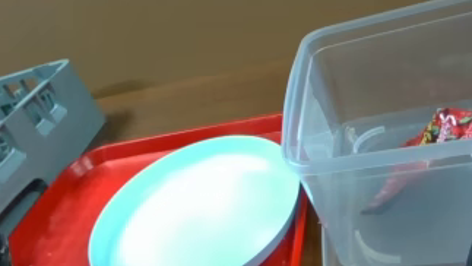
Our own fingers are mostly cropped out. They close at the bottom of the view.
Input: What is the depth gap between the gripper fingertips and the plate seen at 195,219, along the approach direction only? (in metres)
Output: 0.243 m forward.
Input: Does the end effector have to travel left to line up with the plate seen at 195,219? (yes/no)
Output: Yes.
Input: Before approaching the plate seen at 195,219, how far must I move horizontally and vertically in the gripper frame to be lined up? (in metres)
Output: 0.038 m left / 0.202 m down.
